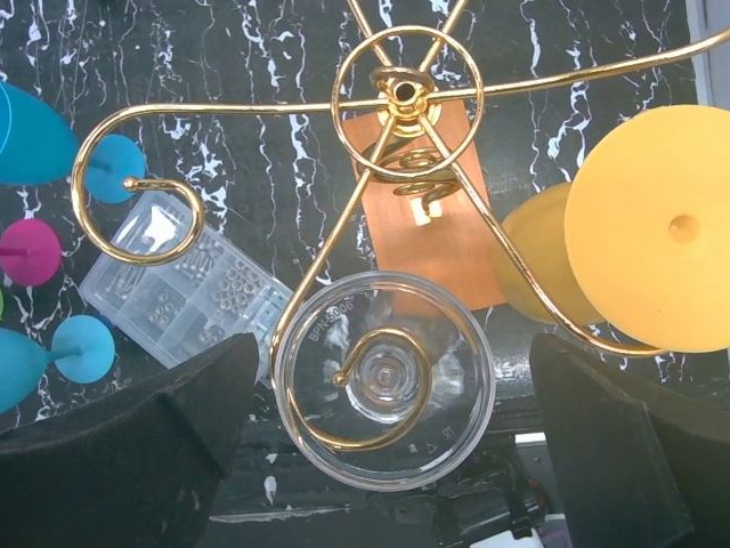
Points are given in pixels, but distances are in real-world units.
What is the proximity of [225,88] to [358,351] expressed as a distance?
17.91 inches

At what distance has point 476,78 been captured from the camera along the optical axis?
178 millimetres

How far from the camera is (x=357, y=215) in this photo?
20.11 inches

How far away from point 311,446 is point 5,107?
44.7cm

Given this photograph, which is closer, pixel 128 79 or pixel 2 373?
pixel 2 373

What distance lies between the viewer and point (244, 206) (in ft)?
1.74

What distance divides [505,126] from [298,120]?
21.2cm

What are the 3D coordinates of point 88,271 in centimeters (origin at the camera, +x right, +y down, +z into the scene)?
(-30.3, -0.3, 56.2)

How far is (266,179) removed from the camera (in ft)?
1.73

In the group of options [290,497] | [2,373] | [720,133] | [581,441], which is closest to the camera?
[581,441]

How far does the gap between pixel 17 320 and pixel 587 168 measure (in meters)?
0.63

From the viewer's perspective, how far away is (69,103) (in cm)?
56.3

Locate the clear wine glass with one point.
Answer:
(381, 376)

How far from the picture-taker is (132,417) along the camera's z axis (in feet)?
0.28

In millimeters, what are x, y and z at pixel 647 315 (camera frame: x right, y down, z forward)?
(86, 13, 145)

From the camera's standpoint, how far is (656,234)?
0.15 meters

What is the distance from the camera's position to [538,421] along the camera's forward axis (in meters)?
0.48

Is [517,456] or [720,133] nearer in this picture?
[720,133]

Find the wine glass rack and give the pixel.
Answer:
(408, 94)
